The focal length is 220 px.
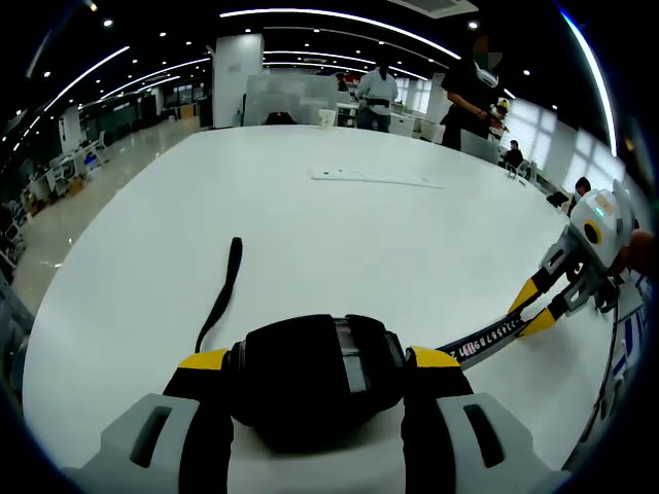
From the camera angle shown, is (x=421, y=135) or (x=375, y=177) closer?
(x=375, y=177)

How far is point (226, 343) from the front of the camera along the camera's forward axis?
0.155 meters

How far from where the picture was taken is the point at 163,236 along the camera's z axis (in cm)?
24.3

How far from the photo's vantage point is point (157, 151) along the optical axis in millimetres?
2669

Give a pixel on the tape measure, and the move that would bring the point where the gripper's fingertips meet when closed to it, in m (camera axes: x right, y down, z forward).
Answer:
(314, 376), offset (-0.007, -0.013, -0.046)

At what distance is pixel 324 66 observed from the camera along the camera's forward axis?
439.3 cm

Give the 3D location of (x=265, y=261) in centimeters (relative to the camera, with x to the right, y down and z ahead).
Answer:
(-6.3, 1.2, 22.6)

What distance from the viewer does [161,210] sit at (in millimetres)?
289

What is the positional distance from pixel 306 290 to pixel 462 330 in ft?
0.541

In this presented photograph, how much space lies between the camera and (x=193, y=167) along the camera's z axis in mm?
432

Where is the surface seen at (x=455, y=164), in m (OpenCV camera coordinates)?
(0.528, -0.350, 0.709)

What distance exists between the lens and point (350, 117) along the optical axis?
8.537 ft

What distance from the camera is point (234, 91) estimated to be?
10.385 ft

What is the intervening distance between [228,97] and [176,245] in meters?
4.623

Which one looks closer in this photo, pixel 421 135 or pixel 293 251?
pixel 293 251

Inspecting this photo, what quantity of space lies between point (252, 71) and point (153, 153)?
7.925 feet

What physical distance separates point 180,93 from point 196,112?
743 mm
